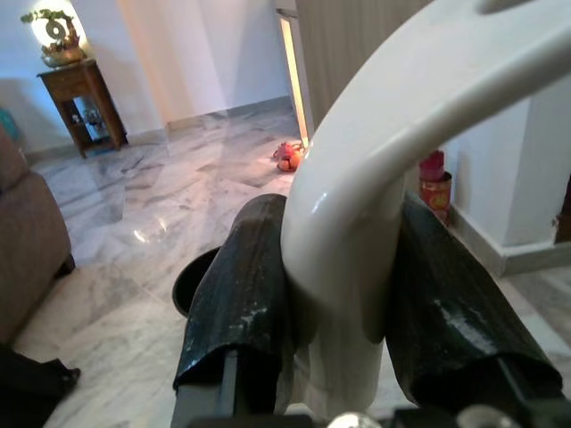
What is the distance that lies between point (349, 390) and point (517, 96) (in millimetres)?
73

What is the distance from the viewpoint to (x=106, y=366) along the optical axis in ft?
3.587

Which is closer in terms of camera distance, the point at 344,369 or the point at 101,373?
the point at 344,369

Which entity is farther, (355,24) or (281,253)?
(355,24)

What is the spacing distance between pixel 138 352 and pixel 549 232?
49.26 inches

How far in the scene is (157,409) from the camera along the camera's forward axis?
3.061 ft

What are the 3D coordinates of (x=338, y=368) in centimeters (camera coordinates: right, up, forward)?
(1.2, -3.5, 7.9)

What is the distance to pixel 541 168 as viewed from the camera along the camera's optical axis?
0.912 m

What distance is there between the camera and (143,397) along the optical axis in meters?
0.972

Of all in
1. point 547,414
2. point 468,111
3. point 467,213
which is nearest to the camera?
point 468,111

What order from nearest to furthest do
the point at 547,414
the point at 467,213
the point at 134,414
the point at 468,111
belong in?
the point at 468,111 → the point at 547,414 → the point at 134,414 → the point at 467,213

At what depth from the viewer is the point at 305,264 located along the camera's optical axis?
6.0 centimetres

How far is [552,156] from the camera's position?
2.945 ft

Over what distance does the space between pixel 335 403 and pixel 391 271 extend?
0.150 ft

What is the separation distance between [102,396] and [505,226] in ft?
3.995

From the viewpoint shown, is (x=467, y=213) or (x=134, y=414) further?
(x=467, y=213)

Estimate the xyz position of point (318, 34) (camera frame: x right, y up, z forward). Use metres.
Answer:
(0.101, 0.538, 1.119)

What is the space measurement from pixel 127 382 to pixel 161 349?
122 mm

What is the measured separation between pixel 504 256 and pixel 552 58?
1.153 m

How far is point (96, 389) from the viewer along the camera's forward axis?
102.6cm

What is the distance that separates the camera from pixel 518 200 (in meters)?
0.957

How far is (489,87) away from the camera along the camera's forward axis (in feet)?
0.200

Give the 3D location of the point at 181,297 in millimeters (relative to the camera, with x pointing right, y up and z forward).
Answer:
(-260, -223, 912)
